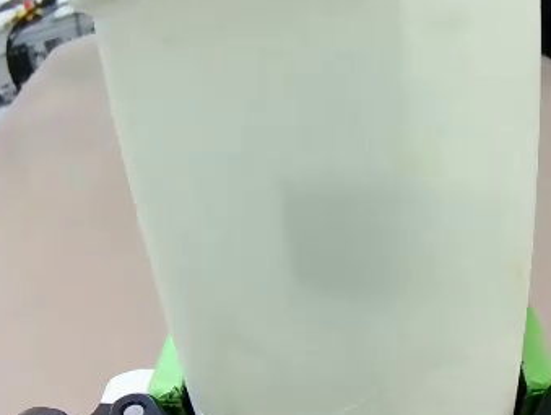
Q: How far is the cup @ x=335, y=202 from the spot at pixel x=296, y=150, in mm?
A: 8
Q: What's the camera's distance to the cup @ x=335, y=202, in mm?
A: 73
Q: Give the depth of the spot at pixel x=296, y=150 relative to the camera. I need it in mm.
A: 71
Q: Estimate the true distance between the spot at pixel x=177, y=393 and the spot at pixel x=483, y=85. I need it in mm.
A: 80
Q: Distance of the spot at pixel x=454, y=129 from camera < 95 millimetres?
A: Yes.
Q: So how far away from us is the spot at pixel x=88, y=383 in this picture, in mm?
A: 277
